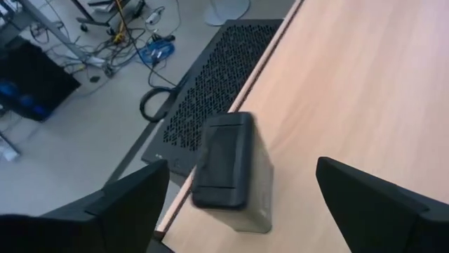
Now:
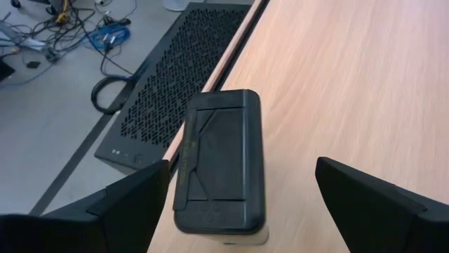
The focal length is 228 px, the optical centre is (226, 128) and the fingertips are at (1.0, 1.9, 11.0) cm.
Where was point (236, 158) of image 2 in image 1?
[232, 159]
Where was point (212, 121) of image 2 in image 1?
[219, 135]
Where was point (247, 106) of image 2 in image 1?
[244, 123]
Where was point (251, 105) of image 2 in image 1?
[247, 122]
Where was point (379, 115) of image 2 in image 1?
[384, 119]
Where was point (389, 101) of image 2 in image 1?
[394, 108]
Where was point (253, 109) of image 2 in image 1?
[249, 126]
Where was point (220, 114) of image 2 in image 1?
[225, 129]
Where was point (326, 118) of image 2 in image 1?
[335, 123]
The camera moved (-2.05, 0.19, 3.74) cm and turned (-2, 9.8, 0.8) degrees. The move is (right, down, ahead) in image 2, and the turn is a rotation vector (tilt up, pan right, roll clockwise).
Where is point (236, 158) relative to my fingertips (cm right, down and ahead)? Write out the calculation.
Same point in image 1: (232, 159)
Lens distortion: small
With the camera's turn undone = (232, 159) rotated by (2, -9.8, -0.8) degrees = (193, 151)
Parallax in x = 193 - 236 = -43 px
Pixels from centre = 193 - 226 = -33 px
Depth = (focal length * move right - pixels from centre * move ahead) / parallax = (228 * (-2.05) - (-33) * 3.74) / (-43) = (-467.4 - (-123.42)) / (-43) = -343.98 / (-43) = 8.0 cm
Right of the camera = (x - centre x) * depth / focal length = (236 - 226) * 8.0 / 228 = 0.4 cm
Down from the camera = (y - centre y) * depth / focal length = (158 - 128) * 8.0 / 228 = 1.1 cm
Offset = (right, down, depth) - fingertips = (0.4, 1.1, 8.0) - (1.0, 1.9, 11.0) = (-0.6, -0.8, -3.0) cm
If I closed now, would that point be between the fingertips? no
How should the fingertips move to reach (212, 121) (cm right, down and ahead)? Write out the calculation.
Same point in image 1: (219, 135)
Lens distortion: small
With the camera's turn undone = (219, 135) rotated by (2, -9.8, -0.8) degrees = (179, 127)
Parallax in x = 179 - 212 = -33 px
Pixels from centre = 179 - 226 = -47 px
Depth = (focal length * move right - pixels from centre * move ahead) / parallax = (228 * (-2.05) - (-47) * 3.74) / (-33) = (-467.4 - (-175.78)) / (-33) = -291.62 / (-33) = 8.8 cm
Right of the camera = (x - centre x) * depth / focal length = (212 - 226) * 8.8 / 228 = -0.5 cm
Down from the camera = (y - centre y) * depth / focal length = (121 - 128) * 8.8 / 228 = -0.3 cm
Offset = (right, down, depth) - fingertips = (-0.5, -0.3, 8.8) - (1.0, 1.9, 11.0) = (-1.5, -2.2, -2.2) cm
If I closed now, would that point be between the fingertips? no
